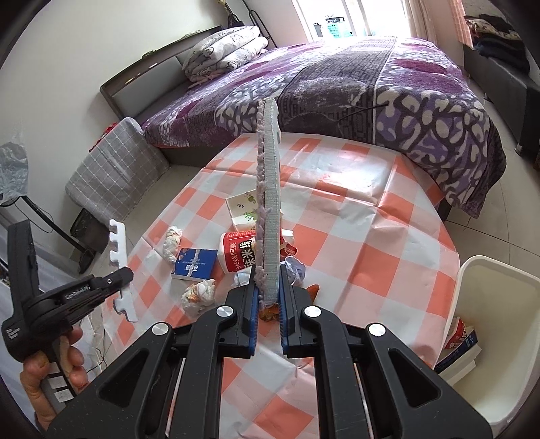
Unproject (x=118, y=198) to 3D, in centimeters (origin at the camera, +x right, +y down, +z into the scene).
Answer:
(-102.1, -14.7, 112.7)

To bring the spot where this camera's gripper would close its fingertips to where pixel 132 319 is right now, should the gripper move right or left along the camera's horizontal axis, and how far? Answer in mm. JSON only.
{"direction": "left", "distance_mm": 152}

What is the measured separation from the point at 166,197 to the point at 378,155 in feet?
3.678

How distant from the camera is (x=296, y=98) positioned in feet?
1.502

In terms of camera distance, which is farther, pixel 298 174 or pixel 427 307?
pixel 298 174

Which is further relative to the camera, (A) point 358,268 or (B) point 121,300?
(A) point 358,268

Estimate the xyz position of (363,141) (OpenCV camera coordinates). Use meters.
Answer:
(0.210, -0.177, 0.409)

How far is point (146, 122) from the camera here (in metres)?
1.216

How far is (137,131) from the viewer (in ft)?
3.593

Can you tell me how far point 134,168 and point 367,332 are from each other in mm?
1510

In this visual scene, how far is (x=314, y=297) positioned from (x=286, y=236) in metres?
0.084

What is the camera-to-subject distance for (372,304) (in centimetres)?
21.1

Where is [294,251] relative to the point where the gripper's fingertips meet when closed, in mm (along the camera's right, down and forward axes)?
(30, 3, 132)

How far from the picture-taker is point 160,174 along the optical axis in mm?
1330

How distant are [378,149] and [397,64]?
1.227ft

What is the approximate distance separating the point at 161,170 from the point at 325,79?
1.277 m

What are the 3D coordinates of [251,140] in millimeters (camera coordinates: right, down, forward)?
(-51, -220, 545)

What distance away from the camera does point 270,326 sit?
0.241m

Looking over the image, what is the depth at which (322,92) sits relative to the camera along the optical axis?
1.363 ft

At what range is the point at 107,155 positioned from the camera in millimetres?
982

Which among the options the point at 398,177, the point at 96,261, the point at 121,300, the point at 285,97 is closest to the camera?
the point at 121,300

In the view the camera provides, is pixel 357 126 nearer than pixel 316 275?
No

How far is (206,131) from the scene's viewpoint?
753 mm

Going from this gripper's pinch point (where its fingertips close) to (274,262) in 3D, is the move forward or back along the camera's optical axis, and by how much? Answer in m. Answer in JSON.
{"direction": "back", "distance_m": 0.033}

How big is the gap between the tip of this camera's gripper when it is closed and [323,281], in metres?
0.146

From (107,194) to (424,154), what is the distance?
61.55 inches

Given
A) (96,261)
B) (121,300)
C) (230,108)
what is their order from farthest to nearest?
1. (96,261)
2. (230,108)
3. (121,300)
